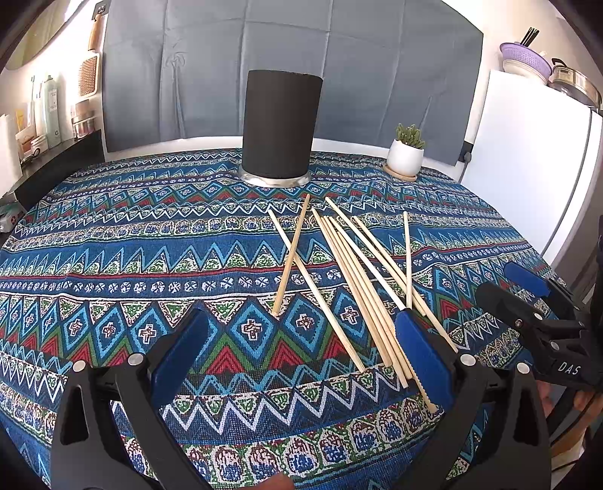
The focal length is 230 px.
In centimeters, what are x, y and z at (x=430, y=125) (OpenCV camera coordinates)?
(43.3, -39.7, 60.9)

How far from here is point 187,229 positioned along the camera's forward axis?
0.220 meters

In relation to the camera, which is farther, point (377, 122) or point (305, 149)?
point (377, 122)

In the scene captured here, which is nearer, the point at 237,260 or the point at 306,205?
the point at 237,260

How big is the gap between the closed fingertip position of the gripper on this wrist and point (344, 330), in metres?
0.048

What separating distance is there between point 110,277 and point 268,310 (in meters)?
0.146

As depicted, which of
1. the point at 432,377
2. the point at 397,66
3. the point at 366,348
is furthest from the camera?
the point at 397,66

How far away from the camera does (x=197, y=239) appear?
21.1 centimetres

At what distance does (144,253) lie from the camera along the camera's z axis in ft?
0.606

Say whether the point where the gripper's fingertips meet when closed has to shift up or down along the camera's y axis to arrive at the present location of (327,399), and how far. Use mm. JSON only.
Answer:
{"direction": "down", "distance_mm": 55}

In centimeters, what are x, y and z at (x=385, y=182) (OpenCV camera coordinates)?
(15.2, -11.1, 38.7)

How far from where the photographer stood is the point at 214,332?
0.140 m

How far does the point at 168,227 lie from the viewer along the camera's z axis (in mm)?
217

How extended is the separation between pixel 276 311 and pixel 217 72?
21.70 inches

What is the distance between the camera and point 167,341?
0.075 metres

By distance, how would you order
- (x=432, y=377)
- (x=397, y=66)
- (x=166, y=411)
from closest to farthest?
(x=432, y=377), (x=166, y=411), (x=397, y=66)

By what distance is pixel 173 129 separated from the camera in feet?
1.550

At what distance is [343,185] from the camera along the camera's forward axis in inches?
14.29

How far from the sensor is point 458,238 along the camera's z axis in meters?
0.291

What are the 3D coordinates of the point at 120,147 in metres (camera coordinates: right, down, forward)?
(-0.486, -0.265, 0.447)

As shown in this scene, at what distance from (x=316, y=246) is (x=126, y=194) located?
28.1 centimetres

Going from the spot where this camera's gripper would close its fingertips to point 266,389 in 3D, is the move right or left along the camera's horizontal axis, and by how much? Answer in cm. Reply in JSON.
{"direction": "left", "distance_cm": 1.9}

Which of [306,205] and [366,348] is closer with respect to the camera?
[366,348]

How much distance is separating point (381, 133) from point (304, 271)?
59.3 cm

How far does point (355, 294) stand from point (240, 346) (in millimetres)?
98

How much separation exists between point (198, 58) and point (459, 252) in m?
0.648

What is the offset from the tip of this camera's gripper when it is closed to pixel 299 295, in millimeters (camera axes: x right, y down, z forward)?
(0, 4, 46)
